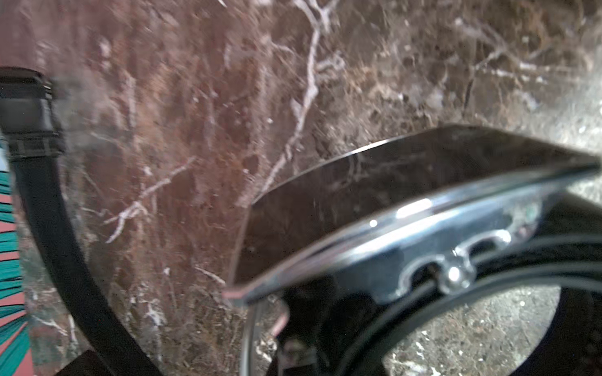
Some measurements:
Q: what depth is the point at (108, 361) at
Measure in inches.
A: It's about 13.9 inches away.
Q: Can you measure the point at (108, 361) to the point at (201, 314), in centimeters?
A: About 14.4 centimeters, straight-line.
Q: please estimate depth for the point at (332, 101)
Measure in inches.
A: Depth: 7.7 inches.
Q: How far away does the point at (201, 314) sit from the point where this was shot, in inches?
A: I'd say 12.2 inches.
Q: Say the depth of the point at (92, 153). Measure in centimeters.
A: Roughly 31.8 centimeters from the viewpoint.
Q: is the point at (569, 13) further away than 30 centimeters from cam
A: No.
